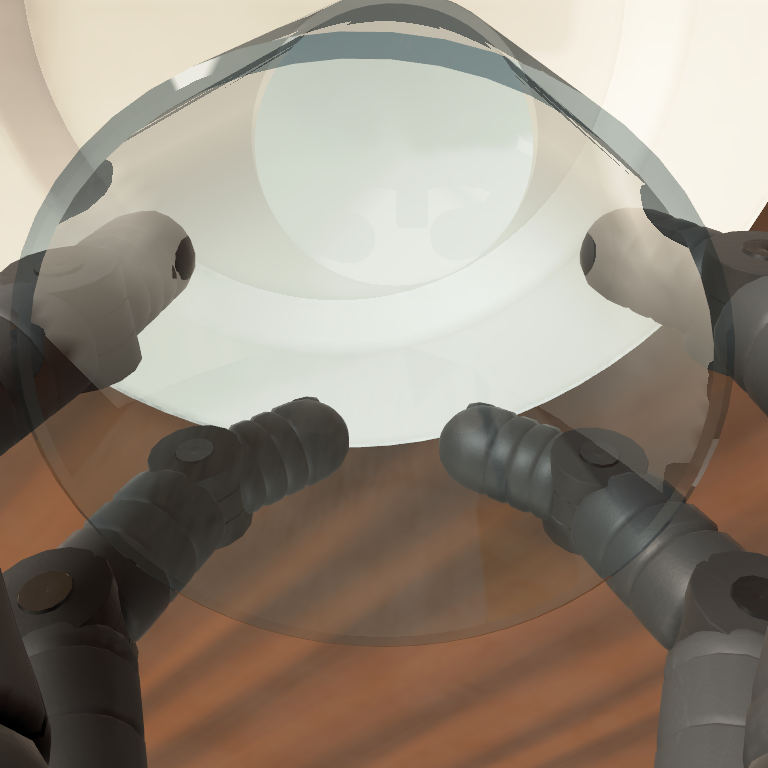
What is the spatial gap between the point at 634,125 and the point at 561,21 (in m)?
0.04

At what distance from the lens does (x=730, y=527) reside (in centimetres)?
31.8

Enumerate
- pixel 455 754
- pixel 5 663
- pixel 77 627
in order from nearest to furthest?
pixel 5 663 < pixel 77 627 < pixel 455 754

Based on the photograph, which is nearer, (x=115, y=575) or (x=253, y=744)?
(x=115, y=575)

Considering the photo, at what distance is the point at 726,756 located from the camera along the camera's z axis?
0.260ft

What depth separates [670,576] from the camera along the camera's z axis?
0.340 ft

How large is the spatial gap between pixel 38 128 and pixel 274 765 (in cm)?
37.0

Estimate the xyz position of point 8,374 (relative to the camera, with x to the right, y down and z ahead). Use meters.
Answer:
(-0.045, -0.001, 0.088)

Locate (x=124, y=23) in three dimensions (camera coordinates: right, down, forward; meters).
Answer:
(-0.075, -0.104, 0.212)

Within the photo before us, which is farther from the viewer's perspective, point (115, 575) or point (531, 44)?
point (531, 44)

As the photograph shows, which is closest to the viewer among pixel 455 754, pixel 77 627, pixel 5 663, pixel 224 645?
pixel 5 663

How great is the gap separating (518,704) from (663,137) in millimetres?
302

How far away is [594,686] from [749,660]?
0.33 m

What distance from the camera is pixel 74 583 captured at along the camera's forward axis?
102mm

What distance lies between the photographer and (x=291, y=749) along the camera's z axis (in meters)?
0.42

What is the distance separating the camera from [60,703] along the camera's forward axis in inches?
3.38

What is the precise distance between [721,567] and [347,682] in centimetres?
32.2

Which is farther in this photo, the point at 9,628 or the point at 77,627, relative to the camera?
the point at 77,627

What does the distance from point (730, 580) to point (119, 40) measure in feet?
0.69

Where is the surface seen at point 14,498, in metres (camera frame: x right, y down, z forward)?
(-0.162, 0.050, 0.323)

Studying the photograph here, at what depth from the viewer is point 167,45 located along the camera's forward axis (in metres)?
0.21

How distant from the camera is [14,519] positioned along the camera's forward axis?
1.083 ft

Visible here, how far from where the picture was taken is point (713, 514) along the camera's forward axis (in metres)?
0.32
